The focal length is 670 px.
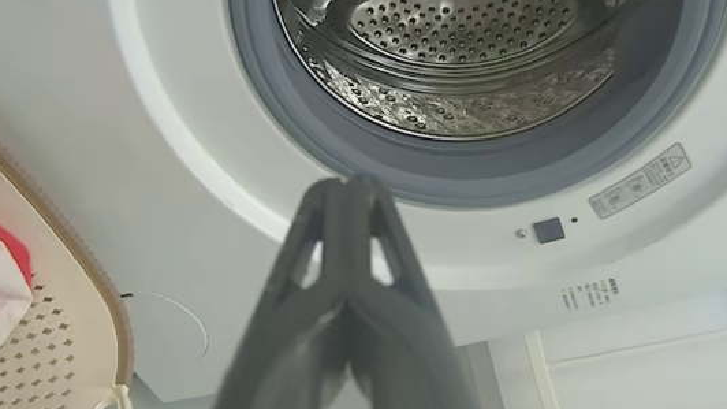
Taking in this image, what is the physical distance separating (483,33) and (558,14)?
9.8cm

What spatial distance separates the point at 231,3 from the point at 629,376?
1895 millimetres

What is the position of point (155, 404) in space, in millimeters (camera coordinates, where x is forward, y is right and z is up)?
(795, -241, -228)

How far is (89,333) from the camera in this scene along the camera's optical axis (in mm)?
563

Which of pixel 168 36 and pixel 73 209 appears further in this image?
pixel 73 209

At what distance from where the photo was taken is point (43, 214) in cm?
52.2

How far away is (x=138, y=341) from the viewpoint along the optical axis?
0.709m

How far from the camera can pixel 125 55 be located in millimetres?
492

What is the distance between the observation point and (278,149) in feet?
1.808

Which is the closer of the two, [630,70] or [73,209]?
[630,70]

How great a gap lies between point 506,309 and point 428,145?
0.165m

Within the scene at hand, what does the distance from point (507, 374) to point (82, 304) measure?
1.769 metres

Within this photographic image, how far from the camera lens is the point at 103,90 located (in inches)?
20.19

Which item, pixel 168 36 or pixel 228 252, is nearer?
pixel 168 36

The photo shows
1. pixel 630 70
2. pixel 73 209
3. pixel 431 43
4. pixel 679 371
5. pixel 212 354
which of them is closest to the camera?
pixel 630 70

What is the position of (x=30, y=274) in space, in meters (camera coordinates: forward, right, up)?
(0.543, -0.266, -0.055)

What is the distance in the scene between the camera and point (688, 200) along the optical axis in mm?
531

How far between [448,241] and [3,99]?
0.384 meters

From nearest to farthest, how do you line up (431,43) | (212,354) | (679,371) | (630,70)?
(630,70) → (212,354) → (431,43) → (679,371)

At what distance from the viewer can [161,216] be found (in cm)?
58.9

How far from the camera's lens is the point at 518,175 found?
546 mm

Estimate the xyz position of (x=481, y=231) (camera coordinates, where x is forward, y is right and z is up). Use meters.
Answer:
(0.582, 0.101, -0.023)
